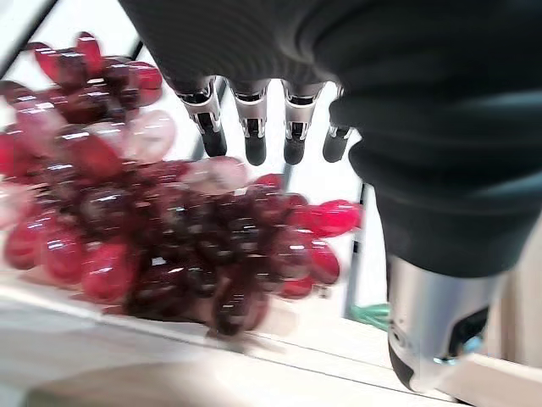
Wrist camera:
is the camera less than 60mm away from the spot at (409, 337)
no
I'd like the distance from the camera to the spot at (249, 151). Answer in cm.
17.5cm
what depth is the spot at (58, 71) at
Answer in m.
0.165m
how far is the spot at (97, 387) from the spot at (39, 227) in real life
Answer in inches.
3.3in
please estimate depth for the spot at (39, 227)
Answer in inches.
4.8in
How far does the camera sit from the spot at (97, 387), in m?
0.083m
